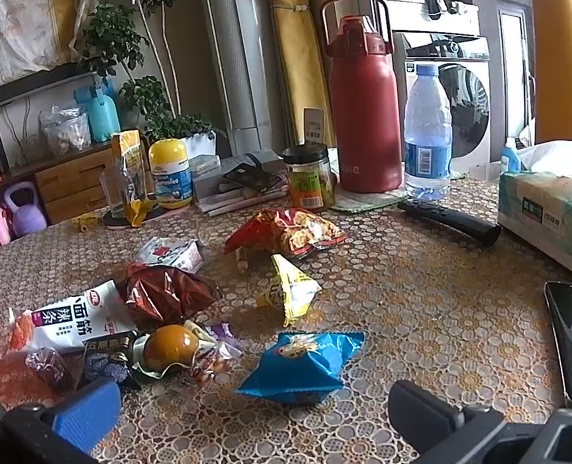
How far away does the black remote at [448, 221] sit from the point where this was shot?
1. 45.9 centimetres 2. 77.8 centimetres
1. 45.9 centimetres
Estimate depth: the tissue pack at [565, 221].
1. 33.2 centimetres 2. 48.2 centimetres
1. 33.2 centimetres
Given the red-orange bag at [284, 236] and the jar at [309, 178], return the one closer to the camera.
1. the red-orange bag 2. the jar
1. the red-orange bag
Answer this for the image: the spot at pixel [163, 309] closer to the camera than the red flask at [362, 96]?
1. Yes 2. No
1. Yes
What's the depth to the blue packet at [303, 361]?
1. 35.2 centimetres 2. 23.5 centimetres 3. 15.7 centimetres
2. 23.5 centimetres
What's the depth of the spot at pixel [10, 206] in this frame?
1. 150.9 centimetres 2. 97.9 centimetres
1. 150.9 centimetres
